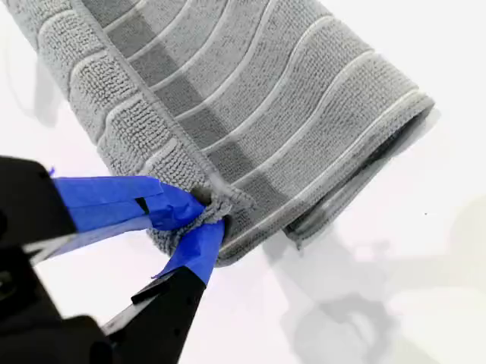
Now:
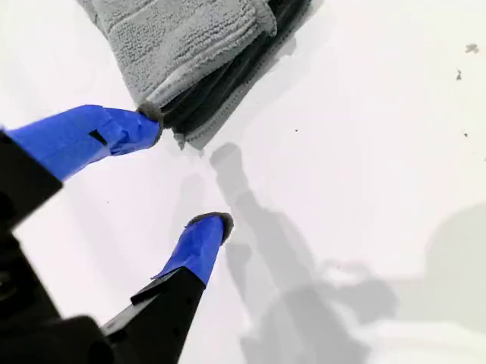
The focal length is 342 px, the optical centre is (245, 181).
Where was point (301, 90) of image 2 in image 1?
[392, 160]
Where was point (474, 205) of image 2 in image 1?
out of view
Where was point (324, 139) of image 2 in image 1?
[426, 205]
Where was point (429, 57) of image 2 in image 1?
out of view
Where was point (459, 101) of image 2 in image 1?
out of view
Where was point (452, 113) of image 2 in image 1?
out of view
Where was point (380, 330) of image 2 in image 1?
out of view
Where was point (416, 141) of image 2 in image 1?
out of view
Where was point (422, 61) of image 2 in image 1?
out of view
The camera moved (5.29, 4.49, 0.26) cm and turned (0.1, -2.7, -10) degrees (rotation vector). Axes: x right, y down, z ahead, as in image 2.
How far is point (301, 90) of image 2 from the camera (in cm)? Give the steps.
Same point in image 1: (392, 160)
Lens distortion: small
With the camera's turn undone = (392, 160) rotated by (-0.1, 2.7, 10) degrees = (413, 188)
Disparity in x = 413 − 301 = 112 px
Pixels from centre = 413 − 245 = 168 px
Depth = (focal length × move right − pixels from centre × move ahead) / disparity = (342 × 5.29 − 168 × 0.26) / 112 = (1809.18 − 43.68) / 112 = 1765.5 / 112 = 15.8 cm
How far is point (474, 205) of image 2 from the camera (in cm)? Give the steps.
Same point in image 1: out of view, so can't triangulate
Depth by eye ≈ 12.3 cm
